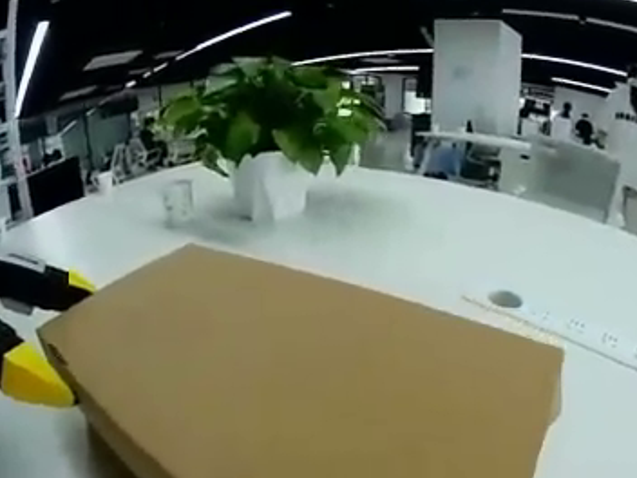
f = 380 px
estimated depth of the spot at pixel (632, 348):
0.29 m
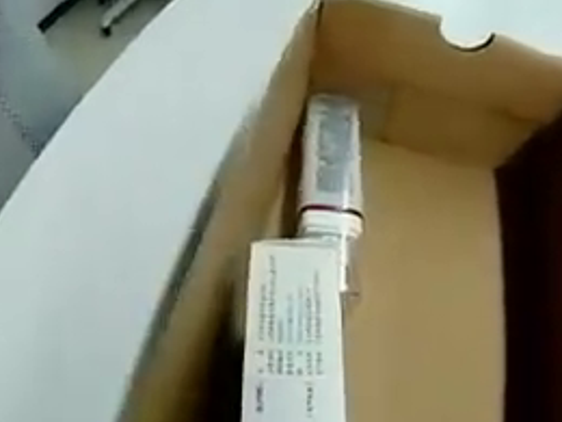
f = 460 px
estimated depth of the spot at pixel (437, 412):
0.17 m
